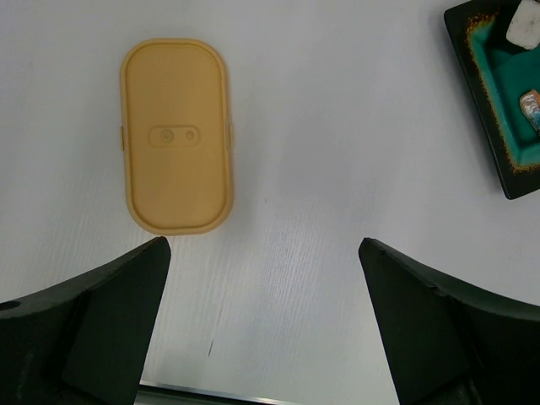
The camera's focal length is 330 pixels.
[request] Along the camera axes (x right, y up, z backward), how far is the lid from the camera in each direction? Give signed values in inches.
[reply] [-3.5, 2.3, -12.3]
